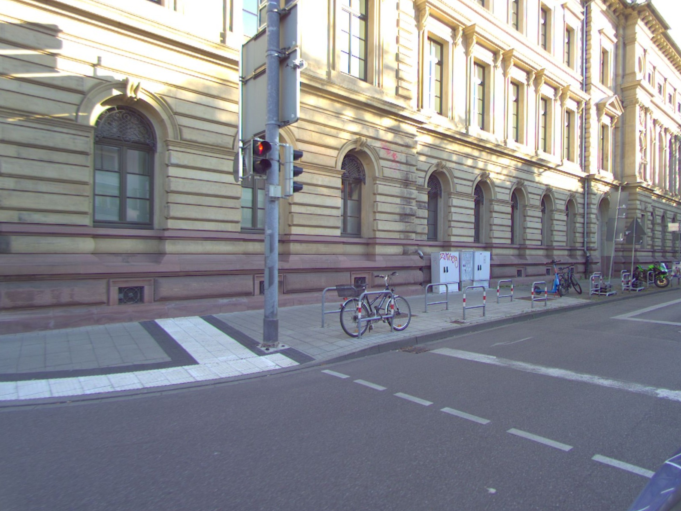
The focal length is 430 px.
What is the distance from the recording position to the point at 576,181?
76.9 ft

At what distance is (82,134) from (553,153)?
68.9 feet

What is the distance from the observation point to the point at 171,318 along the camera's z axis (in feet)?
28.1

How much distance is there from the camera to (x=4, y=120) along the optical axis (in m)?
7.10

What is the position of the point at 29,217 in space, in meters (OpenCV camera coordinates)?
(-5.40, -0.64, 7.33)

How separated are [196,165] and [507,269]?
14.1 meters

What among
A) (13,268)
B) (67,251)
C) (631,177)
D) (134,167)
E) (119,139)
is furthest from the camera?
(631,177)

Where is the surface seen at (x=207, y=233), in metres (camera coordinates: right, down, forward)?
(-2.93, -0.46, 9.34)

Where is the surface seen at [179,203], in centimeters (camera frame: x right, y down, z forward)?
(-344, -107, 903)

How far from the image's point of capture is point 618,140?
27218 mm

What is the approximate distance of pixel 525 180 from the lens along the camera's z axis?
63.7 feet

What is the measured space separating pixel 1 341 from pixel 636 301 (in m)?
16.6

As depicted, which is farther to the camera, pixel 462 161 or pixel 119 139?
pixel 462 161

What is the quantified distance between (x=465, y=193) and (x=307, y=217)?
7936 mm

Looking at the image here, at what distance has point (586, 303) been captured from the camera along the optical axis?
13.0m

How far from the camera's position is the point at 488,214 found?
18.3 m

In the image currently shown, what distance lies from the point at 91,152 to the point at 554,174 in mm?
20828

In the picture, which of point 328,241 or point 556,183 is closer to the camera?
point 328,241

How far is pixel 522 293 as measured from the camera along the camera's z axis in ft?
48.0

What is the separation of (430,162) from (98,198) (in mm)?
10585

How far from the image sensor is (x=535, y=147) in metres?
20.6

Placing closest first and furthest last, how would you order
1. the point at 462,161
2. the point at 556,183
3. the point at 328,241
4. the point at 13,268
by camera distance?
1. the point at 13,268
2. the point at 328,241
3. the point at 462,161
4. the point at 556,183
